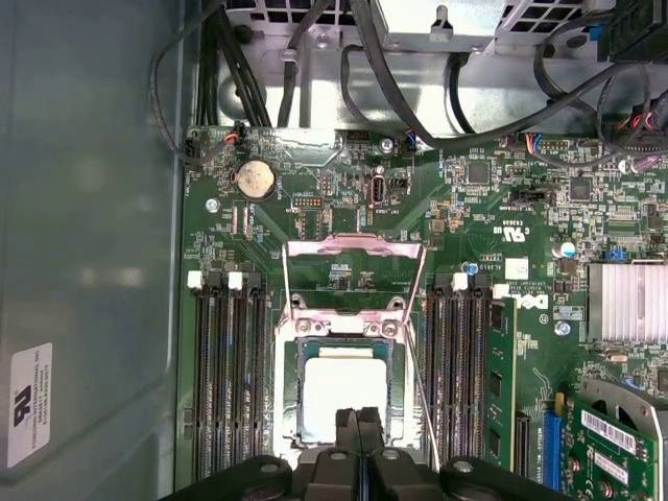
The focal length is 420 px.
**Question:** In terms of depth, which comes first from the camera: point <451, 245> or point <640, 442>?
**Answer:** point <640, 442>

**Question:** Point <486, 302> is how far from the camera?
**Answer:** 22 cm

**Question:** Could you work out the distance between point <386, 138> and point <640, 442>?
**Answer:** 18 cm

